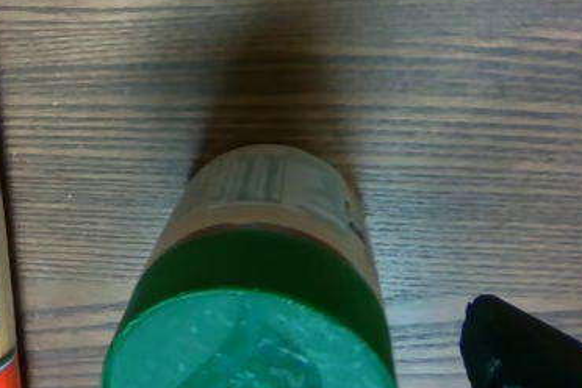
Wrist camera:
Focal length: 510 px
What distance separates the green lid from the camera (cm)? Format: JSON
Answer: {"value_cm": 9.8}
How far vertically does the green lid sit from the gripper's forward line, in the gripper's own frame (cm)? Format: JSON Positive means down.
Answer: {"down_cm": 0.5}
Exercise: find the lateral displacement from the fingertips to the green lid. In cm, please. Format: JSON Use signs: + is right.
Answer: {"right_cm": 0.6}
